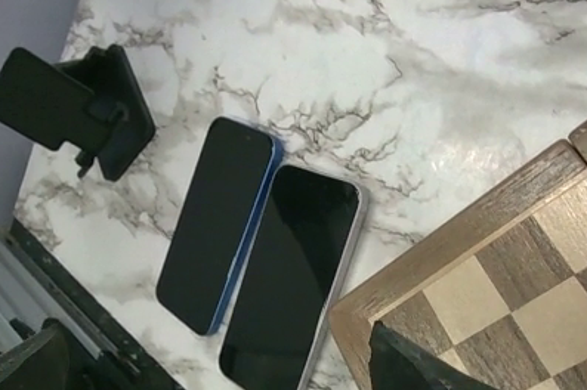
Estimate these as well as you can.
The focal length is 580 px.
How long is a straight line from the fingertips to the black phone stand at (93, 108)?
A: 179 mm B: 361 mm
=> B
